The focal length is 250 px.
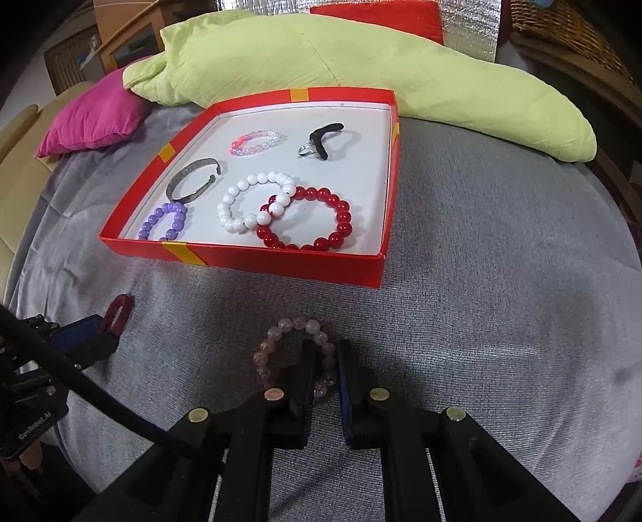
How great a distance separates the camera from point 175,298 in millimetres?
149

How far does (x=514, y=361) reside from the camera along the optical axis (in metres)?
0.11

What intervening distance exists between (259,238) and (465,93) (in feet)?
0.98

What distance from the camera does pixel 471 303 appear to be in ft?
0.42

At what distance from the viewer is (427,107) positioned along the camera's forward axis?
9.11 inches

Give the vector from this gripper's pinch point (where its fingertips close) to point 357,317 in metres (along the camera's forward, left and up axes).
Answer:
(0.002, -0.016, 0.018)

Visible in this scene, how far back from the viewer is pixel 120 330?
13.9cm

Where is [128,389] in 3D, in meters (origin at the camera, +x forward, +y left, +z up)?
(0.118, 0.136, -0.074)

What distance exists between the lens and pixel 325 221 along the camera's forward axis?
6.30 inches

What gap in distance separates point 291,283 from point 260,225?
4.7 centimetres

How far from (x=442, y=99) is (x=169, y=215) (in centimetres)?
33.5

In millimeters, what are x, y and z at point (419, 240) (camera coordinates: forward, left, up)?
(152, -62, 28)

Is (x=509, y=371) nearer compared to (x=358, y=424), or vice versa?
(x=358, y=424)

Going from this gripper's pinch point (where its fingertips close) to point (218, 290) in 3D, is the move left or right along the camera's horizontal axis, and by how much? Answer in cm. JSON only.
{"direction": "left", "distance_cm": 6.9}

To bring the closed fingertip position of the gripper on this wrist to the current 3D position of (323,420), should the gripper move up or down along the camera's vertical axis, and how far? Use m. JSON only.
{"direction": "down", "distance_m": 0.030}

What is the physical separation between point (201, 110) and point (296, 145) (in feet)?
0.99

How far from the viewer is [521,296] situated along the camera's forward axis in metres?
0.13

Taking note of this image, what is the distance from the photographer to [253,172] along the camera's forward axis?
200 mm

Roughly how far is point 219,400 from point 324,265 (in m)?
0.09

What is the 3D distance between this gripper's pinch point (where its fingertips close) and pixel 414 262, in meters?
0.07

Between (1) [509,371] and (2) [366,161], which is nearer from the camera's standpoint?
(1) [509,371]

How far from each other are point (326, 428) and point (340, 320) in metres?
0.06

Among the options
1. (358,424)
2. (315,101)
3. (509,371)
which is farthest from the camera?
(315,101)

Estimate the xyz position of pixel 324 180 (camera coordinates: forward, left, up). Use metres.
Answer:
(0.183, 0.001, 0.081)

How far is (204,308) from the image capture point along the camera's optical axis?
0.14 m

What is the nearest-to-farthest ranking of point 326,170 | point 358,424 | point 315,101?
point 358,424 < point 326,170 < point 315,101
